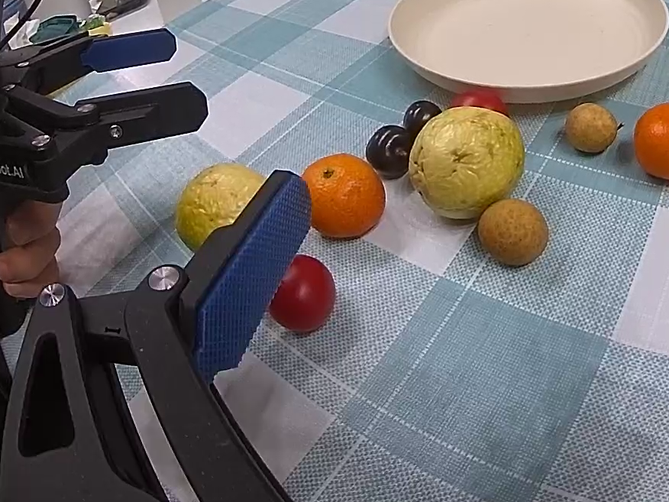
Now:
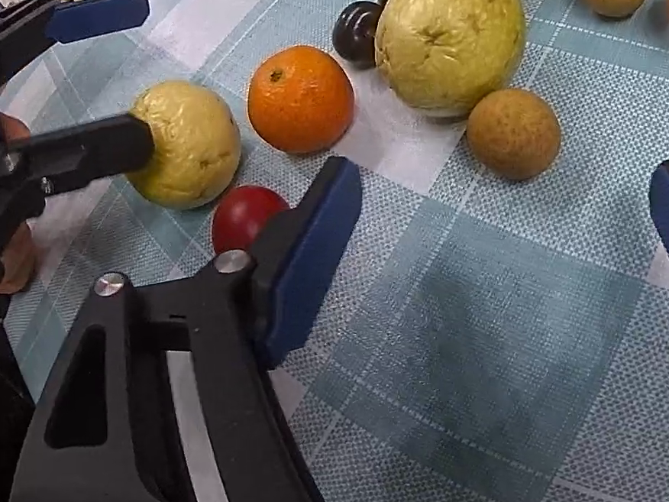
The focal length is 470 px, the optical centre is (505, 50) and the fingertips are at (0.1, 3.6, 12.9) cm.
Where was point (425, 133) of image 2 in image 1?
[440, 231]
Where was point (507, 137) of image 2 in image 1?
[511, 232]
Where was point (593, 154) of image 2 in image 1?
[570, 251]
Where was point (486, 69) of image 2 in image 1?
[496, 184]
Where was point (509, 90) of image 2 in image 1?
[512, 200]
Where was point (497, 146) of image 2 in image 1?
[502, 238]
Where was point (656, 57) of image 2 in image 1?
[621, 183]
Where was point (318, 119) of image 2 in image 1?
[359, 212]
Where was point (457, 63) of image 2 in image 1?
[476, 177]
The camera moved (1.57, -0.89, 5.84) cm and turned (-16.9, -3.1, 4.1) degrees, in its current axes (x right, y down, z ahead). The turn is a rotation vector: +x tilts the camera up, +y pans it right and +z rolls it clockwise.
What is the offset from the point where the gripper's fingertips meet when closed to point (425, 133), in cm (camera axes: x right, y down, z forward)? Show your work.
Match in image 1: (440, 231)
Lens distortion: small
Without the rotation = (440, 231) rotated by (16.9, 3.1, -4.1) degrees = (477, 87)
Parallax in x = 477 - 425 = 52 px
Pixels from centre = 477 - 505 = -28 px
Depth = (focal length * move right - pixels from centre * move ahead) / parallax = (470 * 1.57 - (-28) * 5.84) / 52 = (737.9 - (-163.52)) / 52 = 901.42 / 52 = 17.3 cm
Right of the camera = (x - centre x) * depth / focal length = (425 - 505) * 17.3 / 470 = -2.9 cm
Down from the camera = (y - centre y) * depth / focal length = (133 - 50) * 17.3 / 470 = 3.1 cm
From the fingertips = (right, down, depth) - fingertips = (-2.9, 3.1, 17.3) - (0.1, 3.6, 12.9) = (-3.0, -0.5, 4.4) cm
Is that point where the fingertips would close? no
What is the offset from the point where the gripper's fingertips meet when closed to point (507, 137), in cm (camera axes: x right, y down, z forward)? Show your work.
Match in image 1: (511, 232)
Lens distortion: too large to triangulate
Depth by eye ≈ 14.3 cm
Right of the camera = (x - centre x) * depth / focal length = (507 - 505) * 14.3 / 470 = 0.1 cm
Down from the camera = (y - centre y) * depth / focal length = (137 - 50) * 14.3 / 470 = 2.6 cm
From the fingertips = (right, down, depth) - fingertips = (0.1, 2.6, 14.3) - (0.1, 3.6, 12.9) = (0.0, -1.0, 1.4) cm
Is that point where the fingertips would close? no
